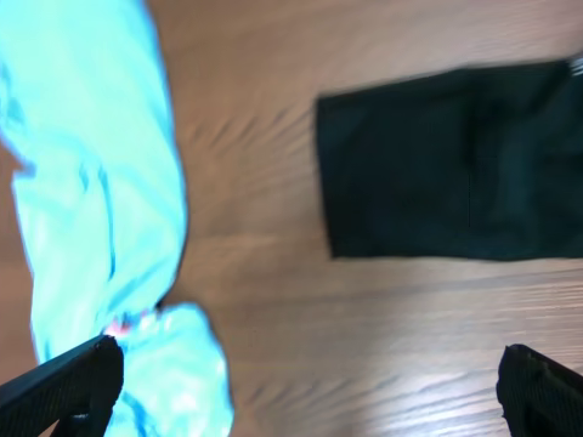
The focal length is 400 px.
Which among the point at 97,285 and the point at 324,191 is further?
the point at 97,285

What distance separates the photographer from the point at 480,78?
1.138 feet

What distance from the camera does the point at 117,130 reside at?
430mm

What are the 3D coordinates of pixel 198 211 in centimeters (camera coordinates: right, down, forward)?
(-9.9, -0.7, 42.9)

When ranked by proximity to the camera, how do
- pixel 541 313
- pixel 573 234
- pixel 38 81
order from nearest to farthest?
pixel 573 234, pixel 541 313, pixel 38 81

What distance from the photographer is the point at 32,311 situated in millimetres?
472

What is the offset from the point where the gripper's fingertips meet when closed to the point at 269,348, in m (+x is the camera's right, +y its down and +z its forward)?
(-0.028, 0.105, 0.326)

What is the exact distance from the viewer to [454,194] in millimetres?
341

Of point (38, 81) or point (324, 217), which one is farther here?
point (38, 81)

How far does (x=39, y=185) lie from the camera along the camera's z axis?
45.3 centimetres

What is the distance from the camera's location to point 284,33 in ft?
1.294

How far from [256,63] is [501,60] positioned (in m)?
0.233

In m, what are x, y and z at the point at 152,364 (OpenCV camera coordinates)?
(-0.149, 0.157, 0.430)

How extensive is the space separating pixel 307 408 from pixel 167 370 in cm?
15.6

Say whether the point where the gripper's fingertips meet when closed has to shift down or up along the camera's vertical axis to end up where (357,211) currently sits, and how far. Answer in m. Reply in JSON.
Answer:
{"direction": "up", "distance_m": 0.040}

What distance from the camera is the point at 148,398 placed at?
1.442 ft

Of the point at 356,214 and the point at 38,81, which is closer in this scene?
the point at 356,214

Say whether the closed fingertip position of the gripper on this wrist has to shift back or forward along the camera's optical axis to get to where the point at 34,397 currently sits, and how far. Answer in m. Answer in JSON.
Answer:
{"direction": "back", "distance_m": 0.026}

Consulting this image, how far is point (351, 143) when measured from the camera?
14.87 inches

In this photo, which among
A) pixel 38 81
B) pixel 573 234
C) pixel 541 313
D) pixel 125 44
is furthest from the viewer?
pixel 38 81

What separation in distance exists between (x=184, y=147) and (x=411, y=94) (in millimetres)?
239

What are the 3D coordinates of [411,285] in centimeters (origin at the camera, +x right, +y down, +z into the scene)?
(11.8, 6.6, 38.2)

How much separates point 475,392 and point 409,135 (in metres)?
0.258

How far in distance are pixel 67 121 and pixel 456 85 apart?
1.331ft

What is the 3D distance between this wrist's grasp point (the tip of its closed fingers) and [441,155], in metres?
0.295

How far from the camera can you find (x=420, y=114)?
0.355 meters

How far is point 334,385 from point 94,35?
44.6cm
